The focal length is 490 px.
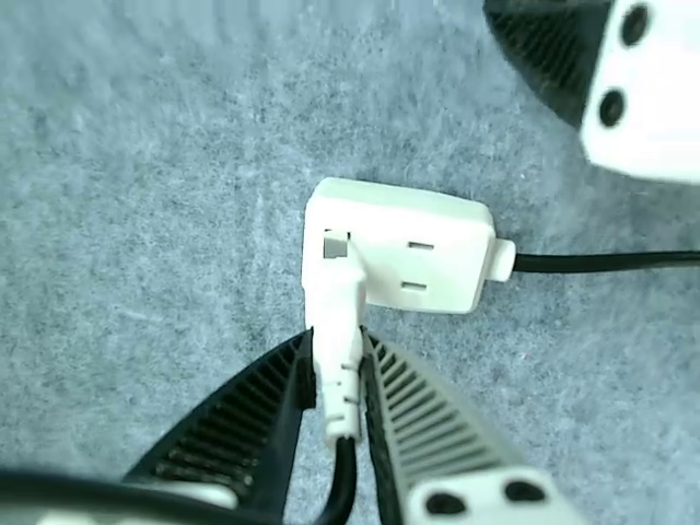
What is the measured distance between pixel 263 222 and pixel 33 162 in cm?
6.6

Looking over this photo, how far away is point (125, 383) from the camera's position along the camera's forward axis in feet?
0.57

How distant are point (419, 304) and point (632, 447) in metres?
0.11

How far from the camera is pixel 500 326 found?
0.16 metres

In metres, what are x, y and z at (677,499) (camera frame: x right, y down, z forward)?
(0.129, 0.093, 0.193)

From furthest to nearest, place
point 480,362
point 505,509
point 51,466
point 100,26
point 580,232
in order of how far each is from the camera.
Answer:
point 51,466 > point 480,362 > point 580,232 > point 100,26 > point 505,509

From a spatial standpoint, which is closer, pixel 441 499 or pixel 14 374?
pixel 441 499

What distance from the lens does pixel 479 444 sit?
0.09 m

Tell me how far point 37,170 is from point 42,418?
9.5 centimetres

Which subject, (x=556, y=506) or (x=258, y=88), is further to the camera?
(x=258, y=88)

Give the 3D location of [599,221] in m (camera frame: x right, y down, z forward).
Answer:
(0.073, -0.012, 0.144)

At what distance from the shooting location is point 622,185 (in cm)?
13.9

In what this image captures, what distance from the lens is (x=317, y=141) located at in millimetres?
135

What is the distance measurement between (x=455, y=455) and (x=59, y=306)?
136 millimetres

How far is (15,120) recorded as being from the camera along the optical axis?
135 mm

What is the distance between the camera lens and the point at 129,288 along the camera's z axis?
0.16m

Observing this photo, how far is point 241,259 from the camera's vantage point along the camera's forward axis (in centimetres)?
15.1

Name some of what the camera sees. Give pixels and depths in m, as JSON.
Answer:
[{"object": "white outlet block", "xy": [411, 257], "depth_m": 0.132}, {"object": "white two-prong plug", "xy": [337, 329], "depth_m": 0.123}]
